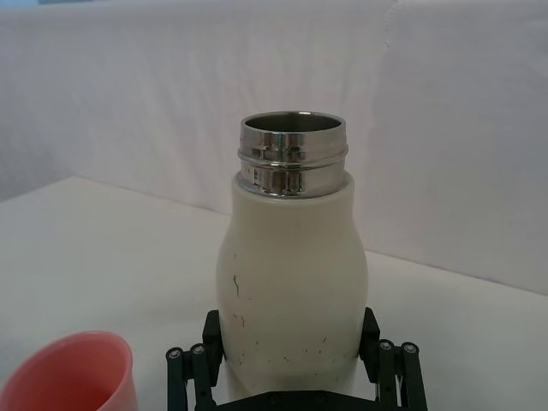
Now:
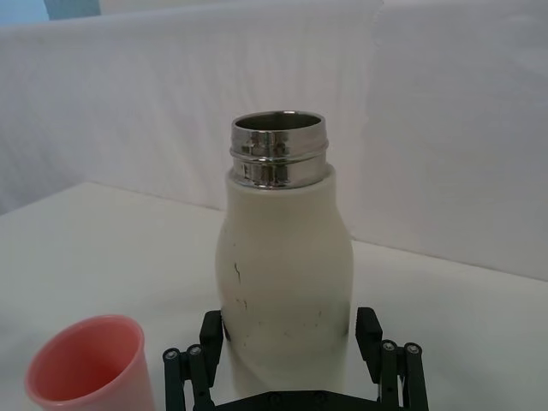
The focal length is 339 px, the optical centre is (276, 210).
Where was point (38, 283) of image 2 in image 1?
[21, 287]
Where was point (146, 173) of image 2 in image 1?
[139, 171]
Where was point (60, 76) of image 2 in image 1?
[50, 67]
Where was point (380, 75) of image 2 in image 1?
[389, 78]
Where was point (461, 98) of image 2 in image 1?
[474, 104]
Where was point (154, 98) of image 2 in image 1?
[149, 93]
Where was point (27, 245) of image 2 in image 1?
[11, 244]
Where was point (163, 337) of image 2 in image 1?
[153, 350]
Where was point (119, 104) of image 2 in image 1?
[112, 99]
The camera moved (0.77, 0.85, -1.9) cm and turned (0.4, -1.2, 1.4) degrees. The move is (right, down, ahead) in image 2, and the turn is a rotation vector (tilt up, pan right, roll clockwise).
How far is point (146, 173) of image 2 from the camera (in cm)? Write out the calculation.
In image 1: (139, 171)
Lens distortion: small
Corrected for the turn = (139, 171) rotated by (-0.4, 1.2, -1.4) degrees = (146, 177)
Parallax in y = 177 − 173 = 4 px, too small to triangulate
Depth ≈ 60.8 cm
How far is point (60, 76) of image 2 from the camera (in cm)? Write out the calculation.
In image 1: (50, 67)
Lens distortion: small
Corrected for the turn = (50, 67) rotated by (-0.4, 1.2, -1.4) degrees = (57, 77)
Parallax in x = 57 − 60 = -3 px, too small to triangulate
Depth ≈ 59.2 cm
